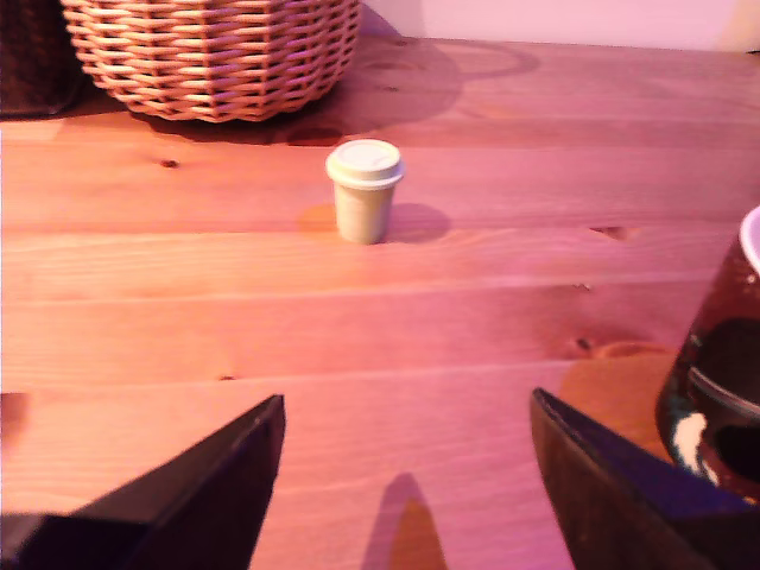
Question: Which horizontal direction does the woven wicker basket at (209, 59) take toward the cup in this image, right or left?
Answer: right

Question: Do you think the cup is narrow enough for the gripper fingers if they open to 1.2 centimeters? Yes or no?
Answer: no

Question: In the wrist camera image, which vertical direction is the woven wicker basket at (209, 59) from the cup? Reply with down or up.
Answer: up

